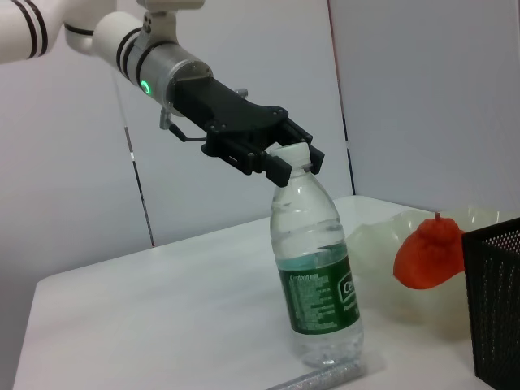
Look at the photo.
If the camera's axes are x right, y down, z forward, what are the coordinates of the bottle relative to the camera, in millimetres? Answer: 33, 31, 386
